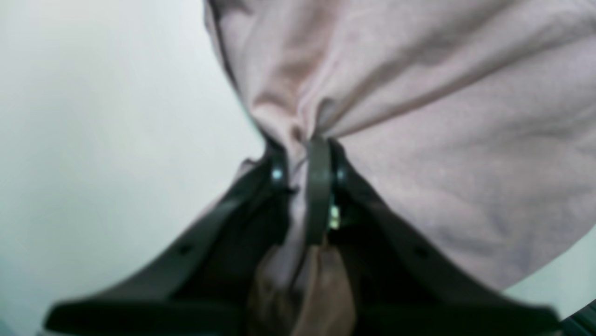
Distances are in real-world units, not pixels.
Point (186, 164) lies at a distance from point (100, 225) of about 49 millimetres.
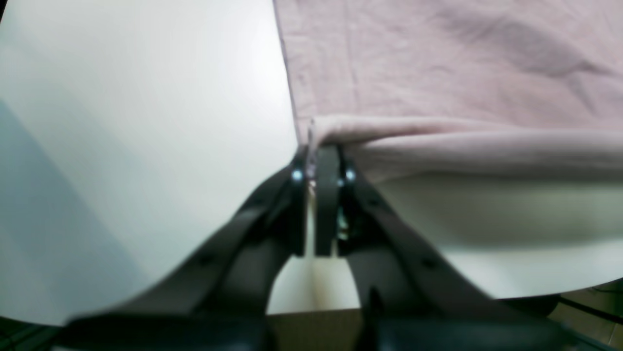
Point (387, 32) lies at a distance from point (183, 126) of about 181 millimetres.
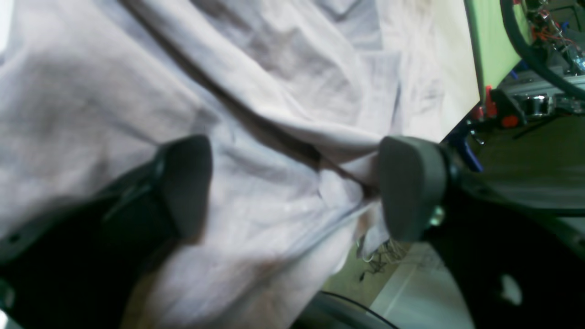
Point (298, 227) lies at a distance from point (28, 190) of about 106 millimetres.
